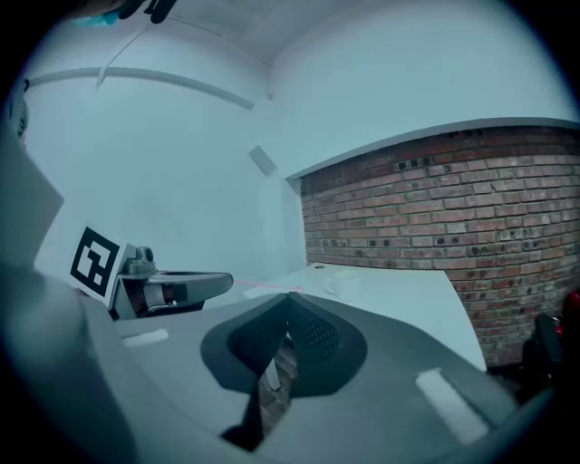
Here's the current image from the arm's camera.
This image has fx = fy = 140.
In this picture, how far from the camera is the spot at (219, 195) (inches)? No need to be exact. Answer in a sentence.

Measured from the camera, the spot at (219, 195) is 32 inches away.

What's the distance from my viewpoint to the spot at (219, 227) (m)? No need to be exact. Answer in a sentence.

The spot at (219, 227) is at a depth of 0.81 meters.

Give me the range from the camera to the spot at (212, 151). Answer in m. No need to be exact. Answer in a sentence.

Seen from the camera, the spot at (212, 151) lies at a depth of 0.78 meters.

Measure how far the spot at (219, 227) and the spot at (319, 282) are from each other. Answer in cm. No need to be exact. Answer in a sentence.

The spot at (319, 282) lies at a distance from the spot at (219, 227) of about 67 centimeters.

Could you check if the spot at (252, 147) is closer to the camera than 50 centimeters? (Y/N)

N

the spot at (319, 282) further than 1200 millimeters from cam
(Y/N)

N

